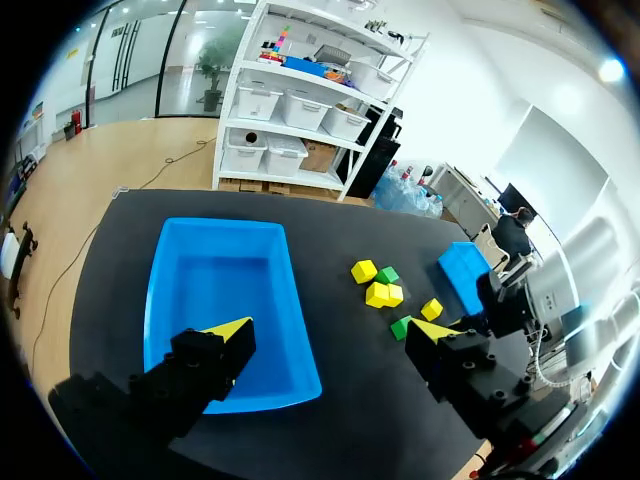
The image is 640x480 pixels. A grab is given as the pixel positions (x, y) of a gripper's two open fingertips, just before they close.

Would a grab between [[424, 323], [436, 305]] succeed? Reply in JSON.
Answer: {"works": true}

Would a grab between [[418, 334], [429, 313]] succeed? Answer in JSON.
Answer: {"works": false, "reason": "finger_hits_object"}

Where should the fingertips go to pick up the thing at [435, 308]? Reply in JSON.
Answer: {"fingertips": [[418, 298], [439, 321]]}

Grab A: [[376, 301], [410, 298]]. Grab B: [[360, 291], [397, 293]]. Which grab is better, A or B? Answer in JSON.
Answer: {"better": "B", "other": "finger_hits_object"}

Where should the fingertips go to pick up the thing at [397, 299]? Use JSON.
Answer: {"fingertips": [[361, 292], [400, 305]]}

